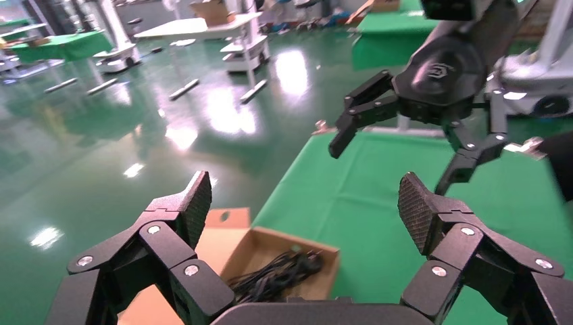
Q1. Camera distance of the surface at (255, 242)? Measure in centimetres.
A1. 59.9 cm

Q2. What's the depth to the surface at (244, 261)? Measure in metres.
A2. 0.568 m

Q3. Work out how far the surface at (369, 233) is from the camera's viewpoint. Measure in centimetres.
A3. 59.5 cm

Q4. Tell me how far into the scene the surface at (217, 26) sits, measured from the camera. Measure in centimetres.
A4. 296.6 cm

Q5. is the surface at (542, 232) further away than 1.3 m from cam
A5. No

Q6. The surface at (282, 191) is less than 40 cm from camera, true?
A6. No

